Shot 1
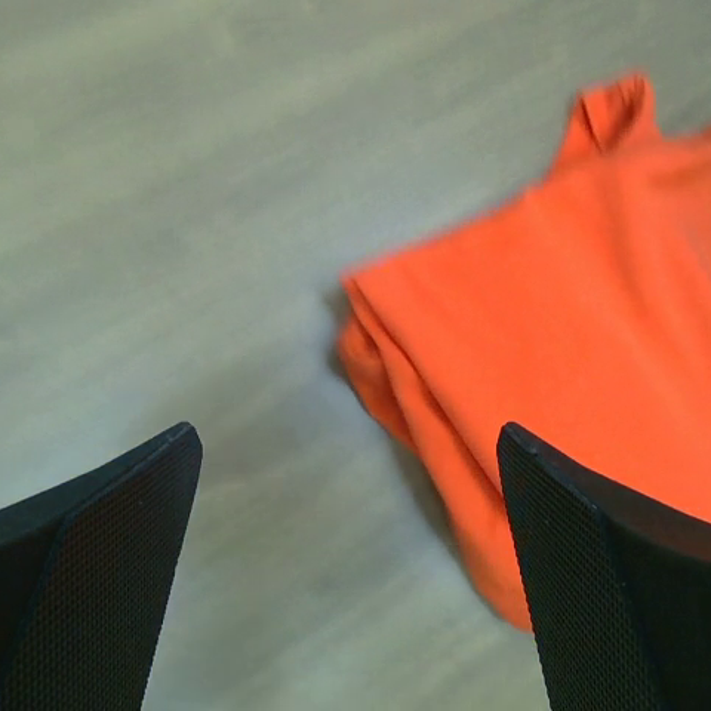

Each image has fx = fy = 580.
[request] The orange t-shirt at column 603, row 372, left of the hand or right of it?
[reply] right
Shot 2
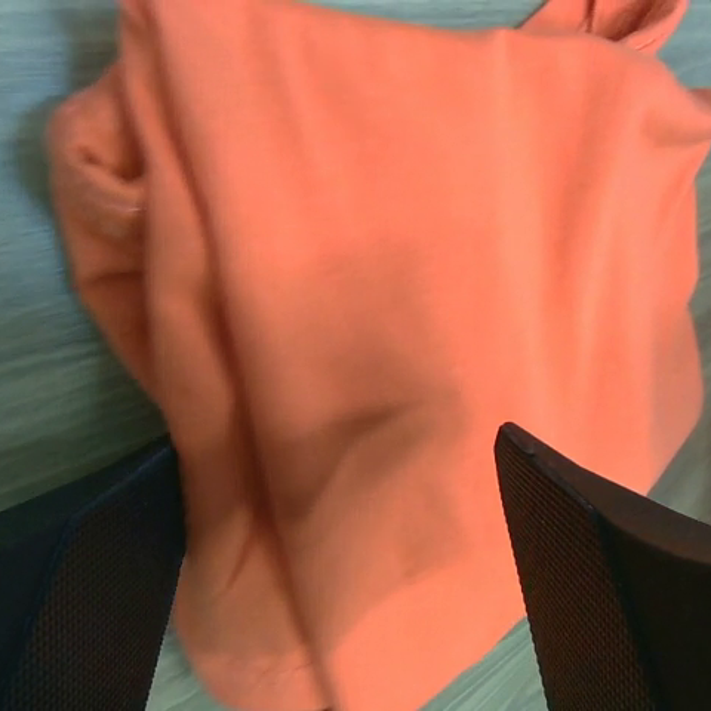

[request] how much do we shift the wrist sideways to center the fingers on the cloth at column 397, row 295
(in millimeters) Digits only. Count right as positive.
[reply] 13
